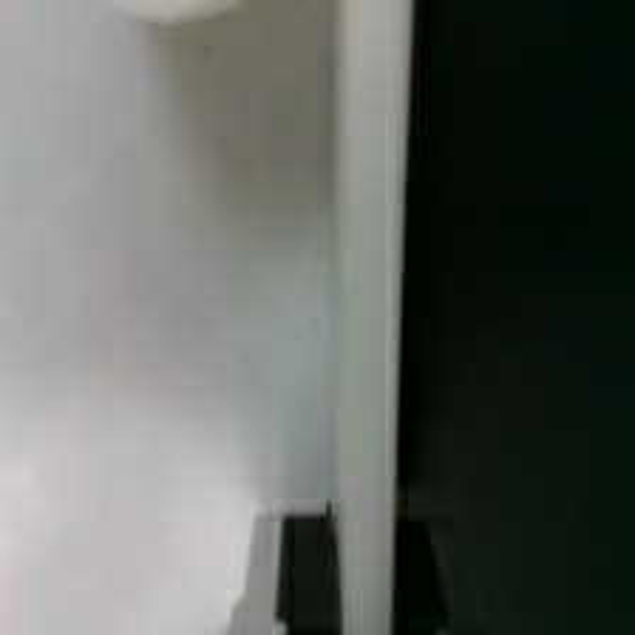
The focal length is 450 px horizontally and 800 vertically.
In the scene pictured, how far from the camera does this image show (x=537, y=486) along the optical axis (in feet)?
0.252

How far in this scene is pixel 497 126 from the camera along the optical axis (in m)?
0.066

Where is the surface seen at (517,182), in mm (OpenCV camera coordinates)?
(29, -11, 67)

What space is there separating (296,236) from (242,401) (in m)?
0.016

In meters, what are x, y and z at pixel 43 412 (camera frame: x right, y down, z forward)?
(-0.041, 0.008, 0.066)

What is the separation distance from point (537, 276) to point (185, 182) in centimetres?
5.3

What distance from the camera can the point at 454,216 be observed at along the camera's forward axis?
0.068m

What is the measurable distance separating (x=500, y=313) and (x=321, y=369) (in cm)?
2.9

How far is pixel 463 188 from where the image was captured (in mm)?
67

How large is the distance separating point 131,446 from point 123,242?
0.057ft

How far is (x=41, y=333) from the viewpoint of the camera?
0.064m

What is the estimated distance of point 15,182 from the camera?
60mm

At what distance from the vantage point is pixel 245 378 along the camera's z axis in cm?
6.7

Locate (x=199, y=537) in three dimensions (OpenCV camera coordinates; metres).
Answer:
(-0.019, 0.020, 0.070)

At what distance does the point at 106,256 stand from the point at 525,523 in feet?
0.234

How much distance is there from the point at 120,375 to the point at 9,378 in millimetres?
16

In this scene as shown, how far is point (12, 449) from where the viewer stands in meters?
0.066

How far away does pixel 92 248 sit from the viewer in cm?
6.2
